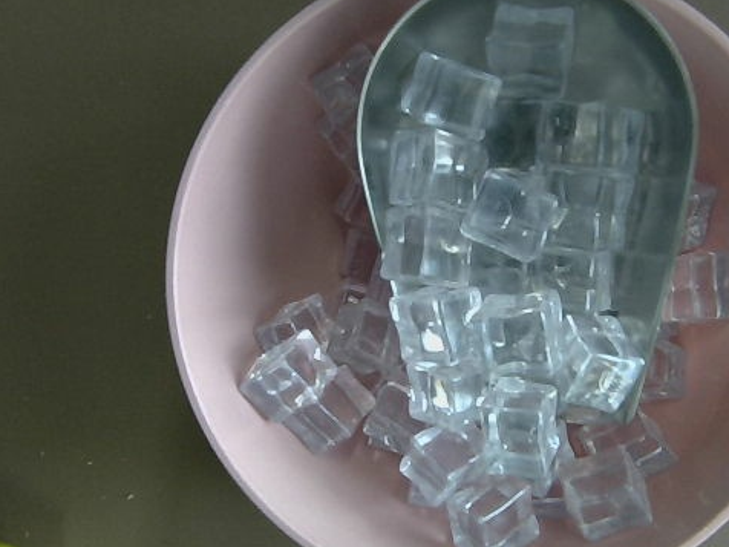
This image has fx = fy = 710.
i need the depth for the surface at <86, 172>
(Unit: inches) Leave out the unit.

13.2

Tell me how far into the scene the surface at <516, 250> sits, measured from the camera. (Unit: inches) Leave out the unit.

8.6

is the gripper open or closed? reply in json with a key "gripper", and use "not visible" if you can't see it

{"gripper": "not visible"}

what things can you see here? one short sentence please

a pink bowl, lots of clear ice-like cubes and a scoop holding some of them.

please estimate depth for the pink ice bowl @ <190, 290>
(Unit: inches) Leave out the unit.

9.2

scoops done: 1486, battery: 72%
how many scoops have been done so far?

1486 scoops

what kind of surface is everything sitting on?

a plain dark olive-brown surface

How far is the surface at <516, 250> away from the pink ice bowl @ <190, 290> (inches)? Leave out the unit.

4.2

